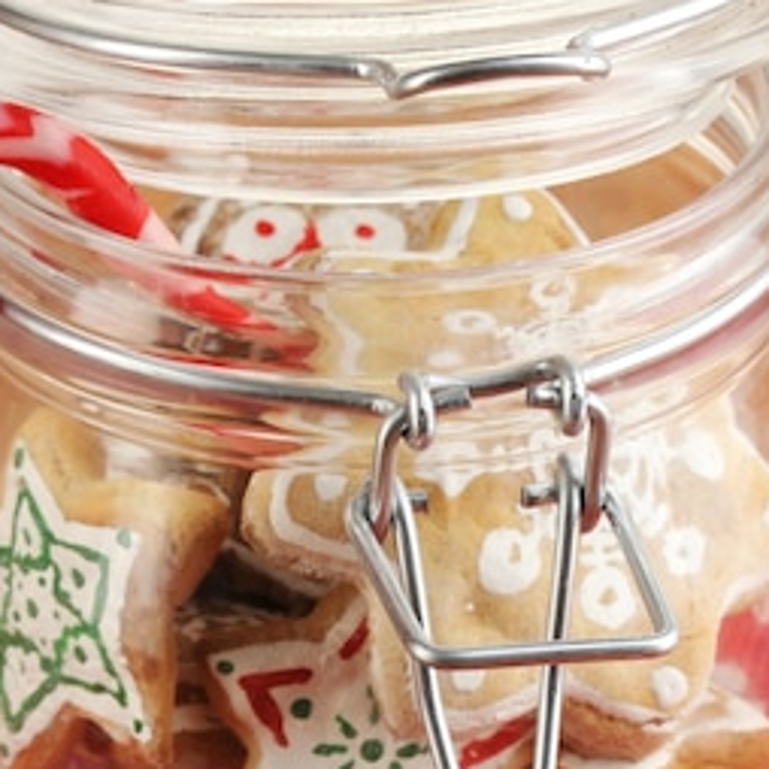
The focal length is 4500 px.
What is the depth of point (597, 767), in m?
0.533
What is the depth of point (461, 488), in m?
0.517
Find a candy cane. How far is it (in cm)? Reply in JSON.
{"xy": [31, 158], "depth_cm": 51.2}
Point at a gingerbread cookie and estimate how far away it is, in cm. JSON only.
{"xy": [510, 567], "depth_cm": 51.7}
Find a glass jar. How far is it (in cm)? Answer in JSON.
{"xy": [376, 367], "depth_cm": 50.7}
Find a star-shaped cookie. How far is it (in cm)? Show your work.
Pixel: (80, 597)
Endpoints: (56, 767), (92, 434)
Apparent size = √((92 - 56)² + (767 - 434)²) = 335 px
Physical size ≈ 3.9 cm
Distance from the camera = focal length · physical size / apparent size = 4500 · 3.9 / 335 = 52.4 cm
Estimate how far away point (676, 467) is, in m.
0.529
